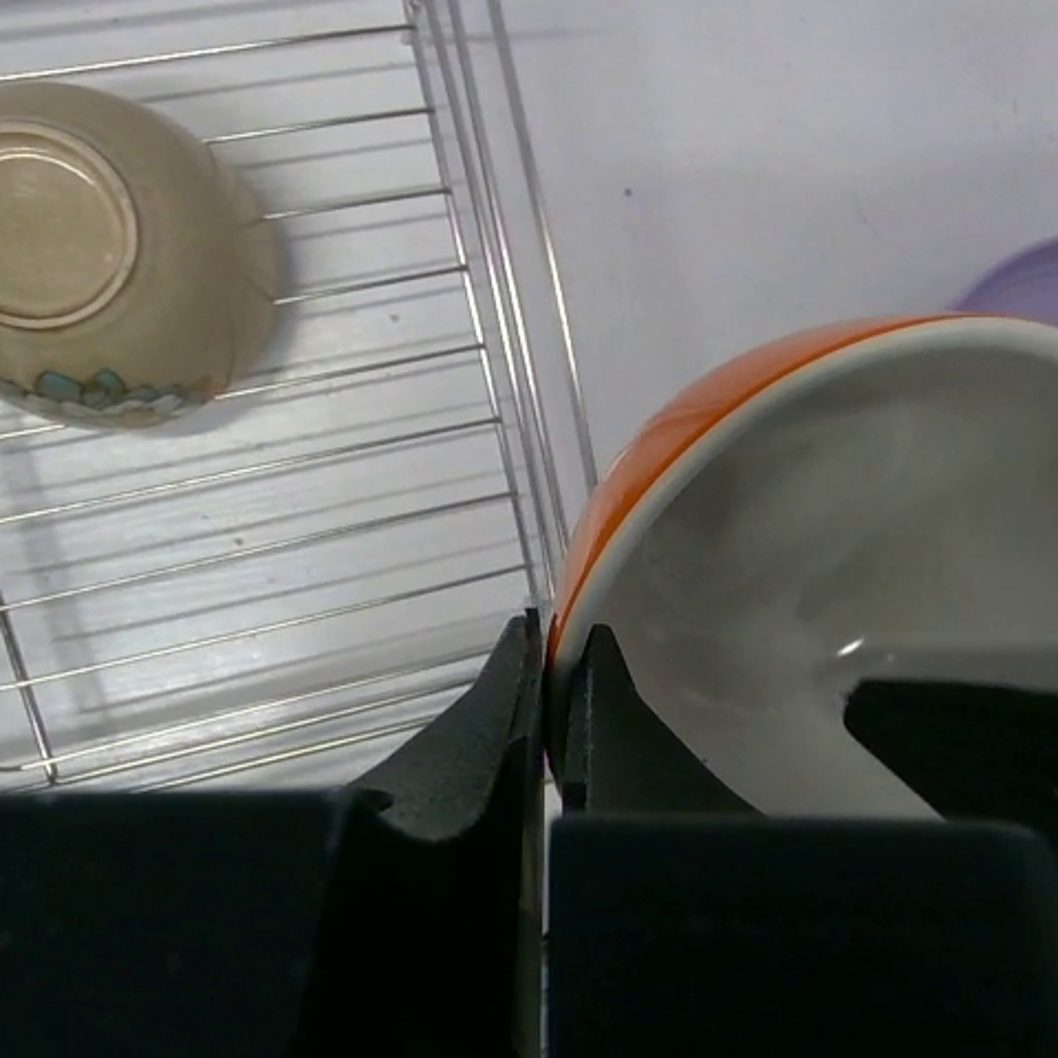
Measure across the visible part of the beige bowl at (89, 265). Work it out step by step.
Real span ~ 10.3 cm
Edge pixels: (89, 89), (89, 426)
Apparent span = 426 - 89 = 337 px
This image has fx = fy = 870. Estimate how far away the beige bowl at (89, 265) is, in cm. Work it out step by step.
Distance = focal length * real span / apparent span = 870 * 10.3 / 337 = 26.6 cm
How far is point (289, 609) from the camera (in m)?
0.358
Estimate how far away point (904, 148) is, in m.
0.389
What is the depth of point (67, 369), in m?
0.260
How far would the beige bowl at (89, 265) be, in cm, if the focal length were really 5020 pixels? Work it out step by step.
Distance = focal length * real span / apparent span = 5020 * 10.3 / 337 = 153.4 cm
